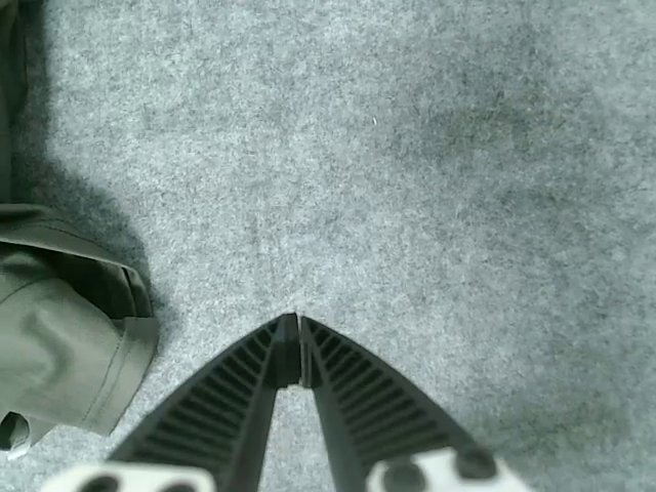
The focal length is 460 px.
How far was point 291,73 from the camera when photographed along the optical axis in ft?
0.680

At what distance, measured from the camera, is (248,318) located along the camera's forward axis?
23.8 cm

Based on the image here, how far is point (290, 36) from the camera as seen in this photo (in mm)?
204

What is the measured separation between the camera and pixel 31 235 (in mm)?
178

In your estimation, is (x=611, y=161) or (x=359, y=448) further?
(x=611, y=161)

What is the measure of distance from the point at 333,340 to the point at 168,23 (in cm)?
16.3

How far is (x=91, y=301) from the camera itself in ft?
0.691

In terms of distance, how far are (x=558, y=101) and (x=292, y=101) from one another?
0.384 feet

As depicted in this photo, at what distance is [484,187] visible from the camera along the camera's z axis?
216 millimetres

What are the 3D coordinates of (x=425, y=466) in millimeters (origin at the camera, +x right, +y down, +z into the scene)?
(16, 35, 72)

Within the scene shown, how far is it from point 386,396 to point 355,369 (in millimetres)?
12

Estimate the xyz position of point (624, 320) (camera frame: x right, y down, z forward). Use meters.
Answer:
(0.150, 0.039, 0.231)

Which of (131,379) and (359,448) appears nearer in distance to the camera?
(359,448)

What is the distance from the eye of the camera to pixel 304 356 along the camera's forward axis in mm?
119

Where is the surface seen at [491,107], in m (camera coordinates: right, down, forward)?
(0.076, -0.059, 0.208)

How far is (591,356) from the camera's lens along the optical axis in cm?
23.6

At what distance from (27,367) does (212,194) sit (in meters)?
0.105

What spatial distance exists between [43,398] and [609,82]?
0.915ft

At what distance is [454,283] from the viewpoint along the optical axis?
22.9cm

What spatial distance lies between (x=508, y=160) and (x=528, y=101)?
2.6 centimetres
